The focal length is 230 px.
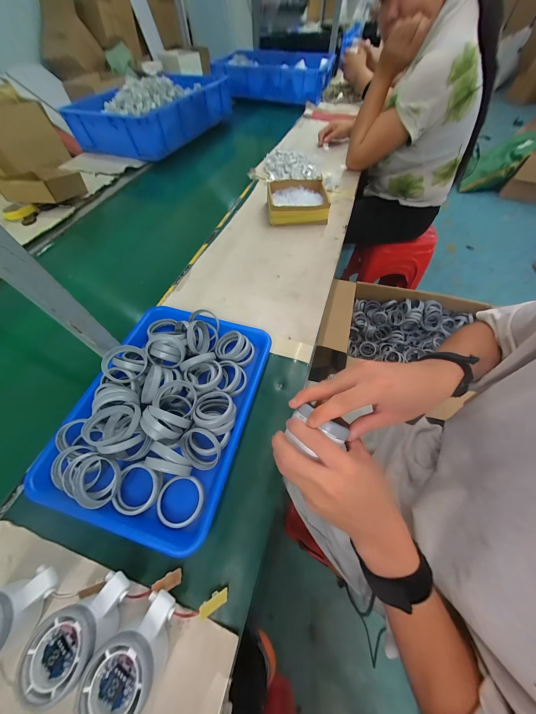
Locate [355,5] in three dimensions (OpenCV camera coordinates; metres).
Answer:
(0.325, -1.305, 0.836)

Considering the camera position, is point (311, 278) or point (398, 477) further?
point (311, 278)

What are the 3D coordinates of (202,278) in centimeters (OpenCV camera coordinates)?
(-14.9, -17.9, 51.2)

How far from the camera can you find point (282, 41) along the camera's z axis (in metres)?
0.845

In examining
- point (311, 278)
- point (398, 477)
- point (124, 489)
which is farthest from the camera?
point (311, 278)

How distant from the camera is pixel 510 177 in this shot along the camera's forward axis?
158.2 centimetres

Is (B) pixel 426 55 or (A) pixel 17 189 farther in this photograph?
(A) pixel 17 189

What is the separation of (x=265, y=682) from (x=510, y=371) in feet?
3.242

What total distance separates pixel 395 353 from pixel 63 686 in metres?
0.846

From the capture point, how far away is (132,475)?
306mm

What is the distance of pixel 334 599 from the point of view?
28.30 inches

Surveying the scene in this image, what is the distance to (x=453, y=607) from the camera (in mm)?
217

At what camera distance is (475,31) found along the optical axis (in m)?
0.554

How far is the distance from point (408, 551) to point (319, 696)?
86.9 centimetres

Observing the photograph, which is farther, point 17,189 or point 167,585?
point 17,189

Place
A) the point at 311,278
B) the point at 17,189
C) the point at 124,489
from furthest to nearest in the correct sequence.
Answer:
the point at 17,189, the point at 311,278, the point at 124,489

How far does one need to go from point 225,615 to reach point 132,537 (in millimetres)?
131

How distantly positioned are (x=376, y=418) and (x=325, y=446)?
2.59 inches

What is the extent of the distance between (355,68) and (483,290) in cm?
131.7

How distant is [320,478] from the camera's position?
0.641 ft

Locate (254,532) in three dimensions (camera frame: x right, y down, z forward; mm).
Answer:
(-17, 222, 285)

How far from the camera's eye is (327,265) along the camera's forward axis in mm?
523

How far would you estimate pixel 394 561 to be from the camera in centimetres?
20.3
